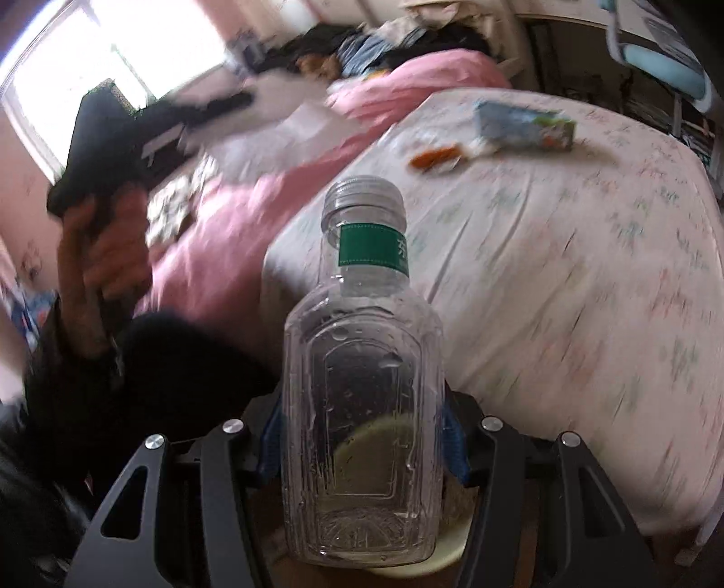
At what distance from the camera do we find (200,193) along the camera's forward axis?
54.4cm

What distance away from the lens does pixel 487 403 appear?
0.511 feet

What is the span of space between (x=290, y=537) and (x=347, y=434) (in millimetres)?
46

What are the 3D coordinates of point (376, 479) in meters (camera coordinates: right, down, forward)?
(0.005, 0.054, 0.073)

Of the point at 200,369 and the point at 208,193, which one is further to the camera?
the point at 208,193

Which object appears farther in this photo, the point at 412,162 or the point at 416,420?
the point at 412,162

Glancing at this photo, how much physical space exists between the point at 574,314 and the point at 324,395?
17.1 cm

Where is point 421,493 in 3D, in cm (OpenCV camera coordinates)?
(1.9, 6.0, 7.2)

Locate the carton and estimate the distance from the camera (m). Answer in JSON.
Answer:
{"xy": [525, 127], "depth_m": 0.234}

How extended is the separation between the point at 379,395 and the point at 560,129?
336 mm

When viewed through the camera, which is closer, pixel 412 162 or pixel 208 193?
pixel 412 162

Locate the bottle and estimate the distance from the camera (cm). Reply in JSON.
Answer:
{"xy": [364, 385], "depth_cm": 8.3}

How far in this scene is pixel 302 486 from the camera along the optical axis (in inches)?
2.88

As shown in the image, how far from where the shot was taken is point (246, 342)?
1.326ft

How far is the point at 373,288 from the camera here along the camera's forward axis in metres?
0.096

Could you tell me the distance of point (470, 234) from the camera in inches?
8.83

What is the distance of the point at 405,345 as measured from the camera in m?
0.087

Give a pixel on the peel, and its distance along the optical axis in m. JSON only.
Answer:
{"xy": [435, 157], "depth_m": 0.289}

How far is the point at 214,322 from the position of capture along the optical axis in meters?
0.360

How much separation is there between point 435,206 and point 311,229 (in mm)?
144
